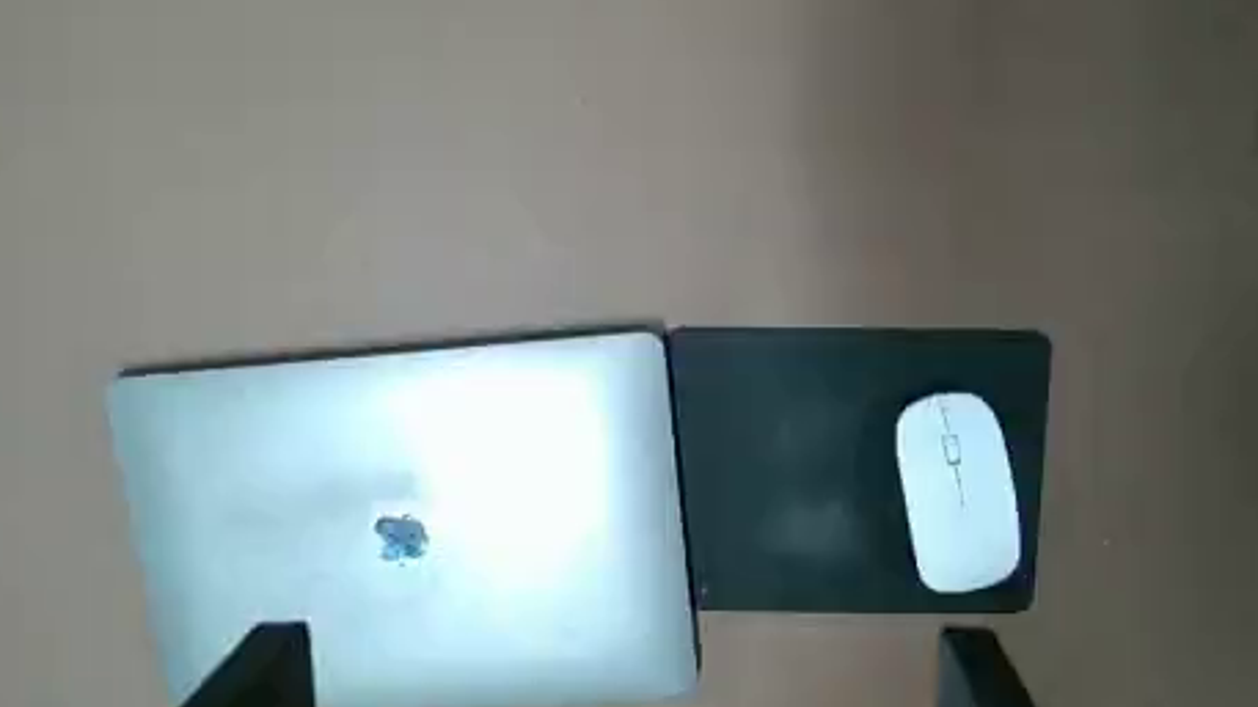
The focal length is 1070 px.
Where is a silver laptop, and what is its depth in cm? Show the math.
Location: (461, 513)
Edge pixels: (142, 558), (677, 511)
Span in pixels = sqrt((677 - 142)^2 + (558 - 511)^2) = 537 px
Actual span: about 30.0 cm
Depth = focal length * actual span / span in pixels = 1070 * 30.0 / 537 = 59.8 cm
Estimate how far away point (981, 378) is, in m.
0.572
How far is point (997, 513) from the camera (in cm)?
56.3
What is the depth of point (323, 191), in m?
0.559
